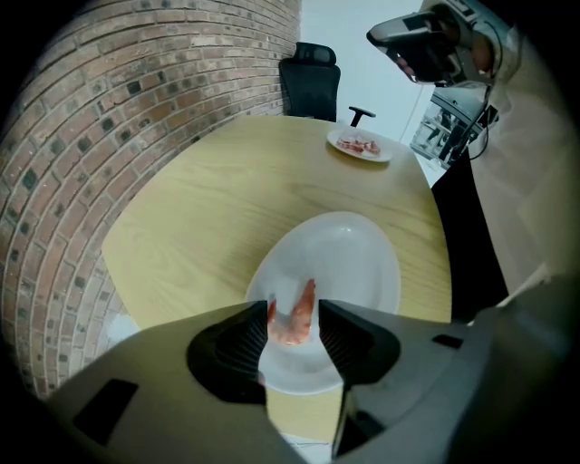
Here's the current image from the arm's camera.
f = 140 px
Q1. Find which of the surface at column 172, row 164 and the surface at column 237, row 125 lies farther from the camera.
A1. The surface at column 237, row 125.

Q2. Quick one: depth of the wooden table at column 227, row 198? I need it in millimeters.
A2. ~181 mm.

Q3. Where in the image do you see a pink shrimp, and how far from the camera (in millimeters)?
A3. column 294, row 323, 116 mm

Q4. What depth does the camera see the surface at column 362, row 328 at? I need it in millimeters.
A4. ~51 mm.

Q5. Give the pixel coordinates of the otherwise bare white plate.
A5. column 355, row 256

